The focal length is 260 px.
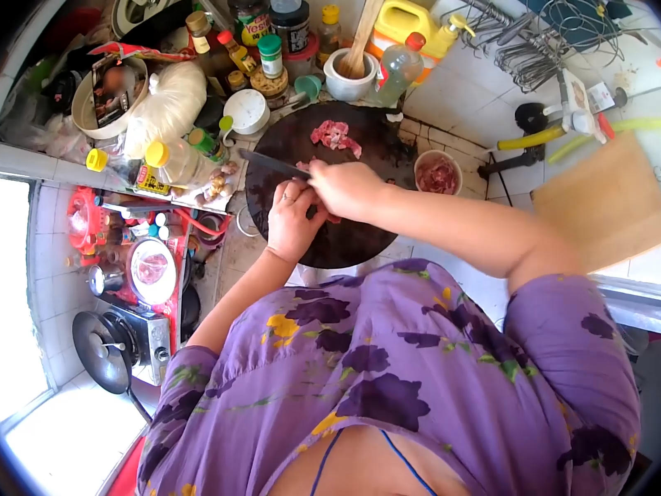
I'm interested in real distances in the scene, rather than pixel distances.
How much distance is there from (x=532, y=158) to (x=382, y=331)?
0.706 meters

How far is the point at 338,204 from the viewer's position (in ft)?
1.158

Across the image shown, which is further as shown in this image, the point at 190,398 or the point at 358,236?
the point at 358,236

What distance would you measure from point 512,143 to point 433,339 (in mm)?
450

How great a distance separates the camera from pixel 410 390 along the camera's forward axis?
0.155 meters

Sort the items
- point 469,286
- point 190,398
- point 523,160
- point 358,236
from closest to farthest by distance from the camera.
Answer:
point 190,398 < point 358,236 < point 523,160 < point 469,286

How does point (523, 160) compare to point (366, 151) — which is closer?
point (523, 160)

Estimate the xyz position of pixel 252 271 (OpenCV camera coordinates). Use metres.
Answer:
(-0.120, 0.037, 0.380)

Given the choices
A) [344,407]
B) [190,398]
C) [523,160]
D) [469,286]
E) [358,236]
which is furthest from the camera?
[469,286]

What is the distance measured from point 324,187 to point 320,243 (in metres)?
0.129

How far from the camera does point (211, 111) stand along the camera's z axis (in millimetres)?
369

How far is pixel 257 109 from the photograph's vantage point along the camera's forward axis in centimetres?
38.1

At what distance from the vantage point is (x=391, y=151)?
89.5cm

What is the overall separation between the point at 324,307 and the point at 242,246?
3.775 feet

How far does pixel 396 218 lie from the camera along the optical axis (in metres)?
0.315

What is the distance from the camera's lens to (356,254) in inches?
18.28

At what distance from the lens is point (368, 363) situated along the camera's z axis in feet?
0.641

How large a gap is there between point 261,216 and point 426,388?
38.2cm

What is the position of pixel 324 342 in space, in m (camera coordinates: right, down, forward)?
(-0.006, 0.085, 0.220)

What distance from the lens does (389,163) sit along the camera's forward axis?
3.131ft

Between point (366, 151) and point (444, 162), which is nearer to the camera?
point (444, 162)

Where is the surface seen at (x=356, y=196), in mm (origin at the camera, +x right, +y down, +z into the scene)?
(35, -69, 338)

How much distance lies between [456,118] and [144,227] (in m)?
1.070
